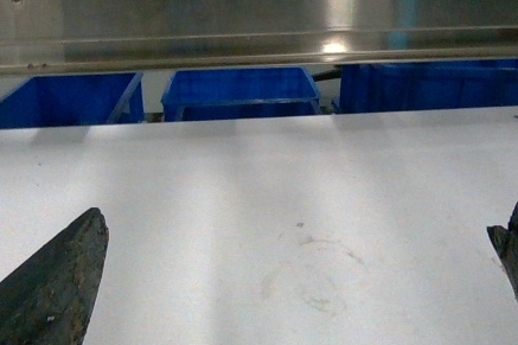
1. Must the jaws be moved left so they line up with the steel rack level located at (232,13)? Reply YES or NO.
YES
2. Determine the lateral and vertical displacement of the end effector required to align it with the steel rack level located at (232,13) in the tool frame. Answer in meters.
0.038 m to the left; 0.072 m down
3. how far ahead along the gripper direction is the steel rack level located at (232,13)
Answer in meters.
0.359 m
